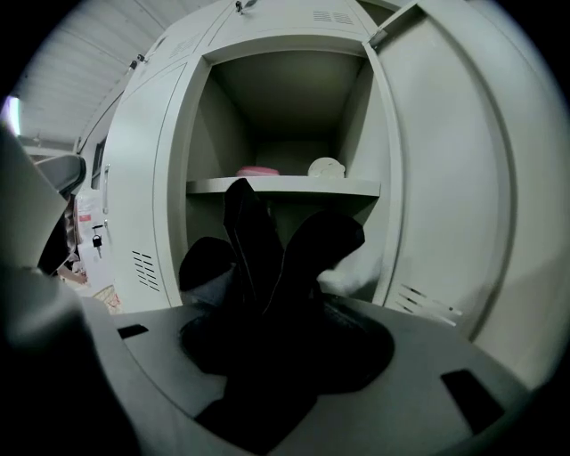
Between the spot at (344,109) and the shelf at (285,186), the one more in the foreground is the shelf at (285,186).
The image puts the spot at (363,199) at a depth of 20.1 centimetres.
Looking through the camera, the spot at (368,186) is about 15.6 centimetres away.
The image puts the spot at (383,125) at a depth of 13.2 centimetres.
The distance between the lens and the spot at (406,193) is 10.4 centimetres.
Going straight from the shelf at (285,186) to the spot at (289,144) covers 43.8 centimetres.
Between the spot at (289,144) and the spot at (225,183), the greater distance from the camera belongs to the spot at (289,144).
